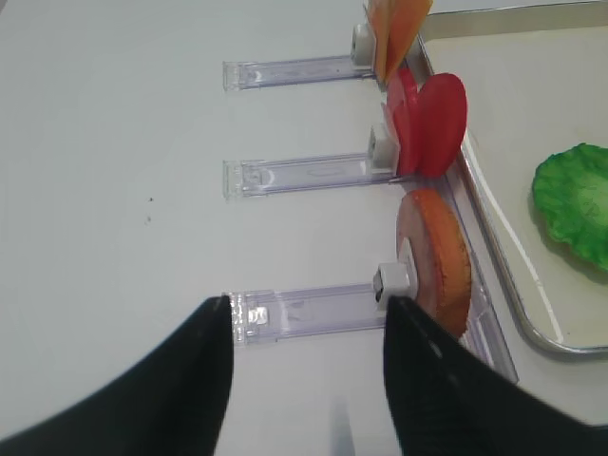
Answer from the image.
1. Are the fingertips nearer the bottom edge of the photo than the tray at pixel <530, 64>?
Yes.
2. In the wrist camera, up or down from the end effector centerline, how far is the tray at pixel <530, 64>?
Just 1.3 in up.
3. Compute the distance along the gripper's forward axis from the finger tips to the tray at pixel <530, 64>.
Looks like 14.9 in.
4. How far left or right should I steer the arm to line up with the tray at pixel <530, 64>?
It comes to 8.9 in to the right.
